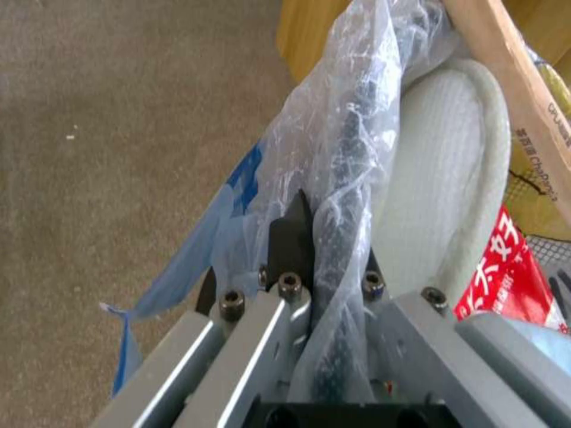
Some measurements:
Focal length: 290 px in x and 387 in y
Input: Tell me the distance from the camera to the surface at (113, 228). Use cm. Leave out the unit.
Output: 43.9
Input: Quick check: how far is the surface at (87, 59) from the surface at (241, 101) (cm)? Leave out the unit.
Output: 31.1
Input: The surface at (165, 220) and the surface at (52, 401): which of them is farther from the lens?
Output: surface at (165, 220)
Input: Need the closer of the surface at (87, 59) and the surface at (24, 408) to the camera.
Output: surface at (24, 408)
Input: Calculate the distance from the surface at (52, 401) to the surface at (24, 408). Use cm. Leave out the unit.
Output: 2.6
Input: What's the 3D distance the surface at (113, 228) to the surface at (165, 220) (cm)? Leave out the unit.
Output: 7.5
